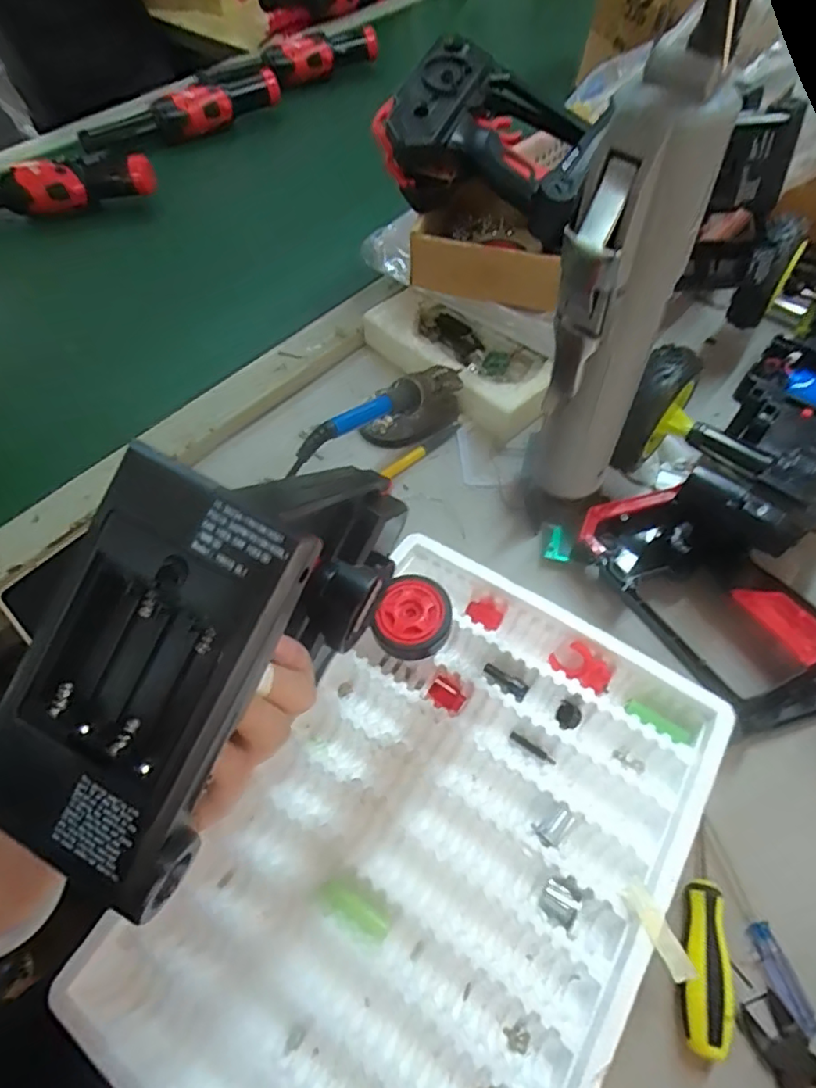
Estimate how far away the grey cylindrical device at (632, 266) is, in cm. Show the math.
Edge pixels: (697, 55), (541, 490)
True size ≈ 16.7 cm
Size in pixels = √((697 − 541)² + (490 − 55)²) = 462 px
Focal length ≈ 570 px
Distance from the camera = focal length × true size ÷ size in pixels = 570 × 16.7 ÷ 462 = 20.6 cm
